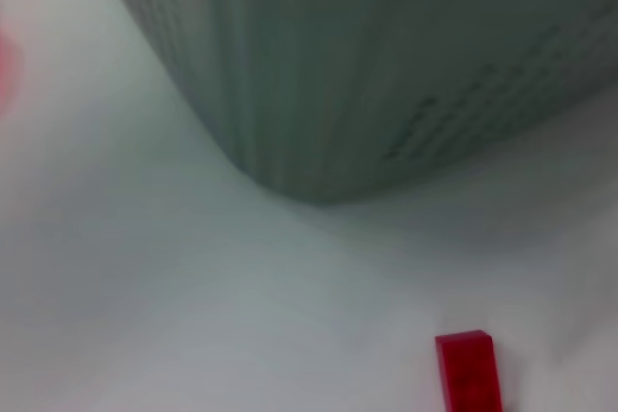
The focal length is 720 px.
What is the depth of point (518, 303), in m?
0.234
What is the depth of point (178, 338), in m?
0.231
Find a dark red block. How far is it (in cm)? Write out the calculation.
Location: (466, 369)
Endpoints: (441, 378), (496, 369)
Apparent size = √((496 − 441)² + (378 − 369)²) = 56 px
Physical size ≈ 1.7 cm
Distance from the camera = focal length × physical size ÷ apparent size = 720 × 1.7 ÷ 56 = 21.9 cm
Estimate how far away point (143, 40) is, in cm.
27.0
